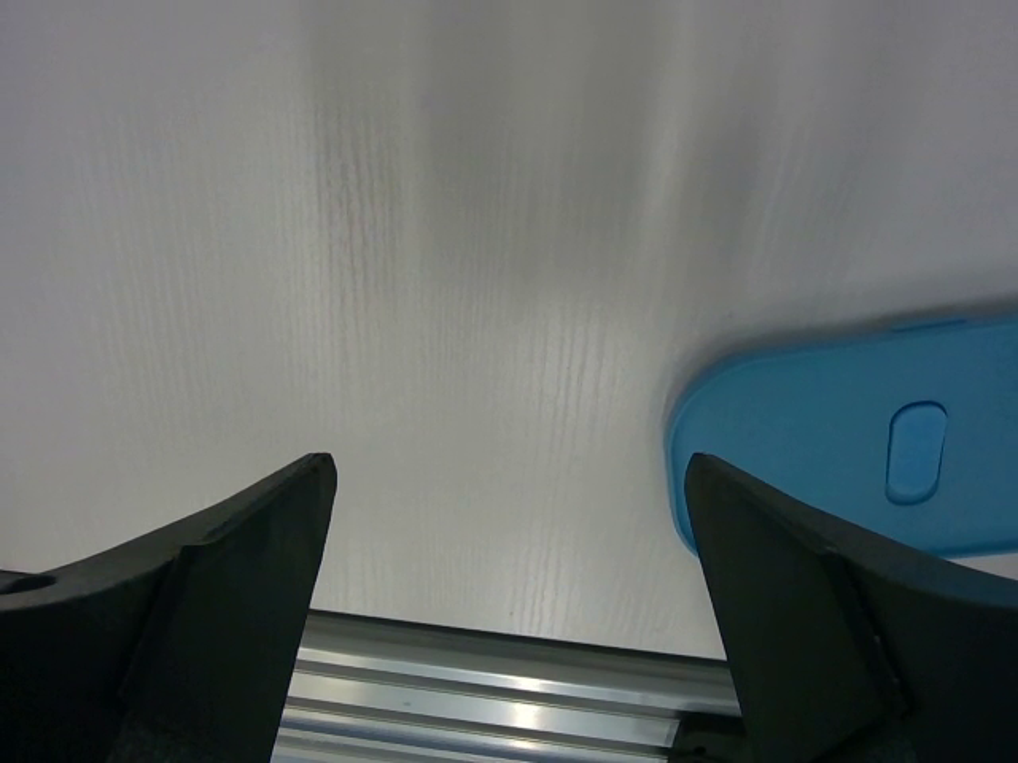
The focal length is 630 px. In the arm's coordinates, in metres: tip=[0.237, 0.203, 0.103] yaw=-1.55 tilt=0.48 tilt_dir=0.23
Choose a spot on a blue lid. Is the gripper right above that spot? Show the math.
Blue lid: pixel (888, 429)
Going straight down, the gripper lands at: (537, 342)
Offset right in the picture ≈ 0.132 m
Offset up in the picture ≈ -0.031 m
Picture right, in the arm's axes = (cos(yaw), sin(yaw)) = (cos(-1.55), sin(-1.55)) = (0.021, -1.000)
Picture up, in the arm's axes = (-sin(yaw), cos(yaw)) = (1.000, 0.021)
Move = offset right * picture right + offset up * picture up = 0.132 * (0.021, -1.000) + (-0.031) * (1.000, 0.021) = (-0.028, -0.133) m
Goal = tip + move = (0.237, 0.203) + (-0.028, -0.133) = (0.209, 0.070) m
Length of the move = sqrt((-0.028)^2 + (-0.133)^2) = 0.136 m
Lined up (within 0.02 m)? 0.136 >= 0.02, so no
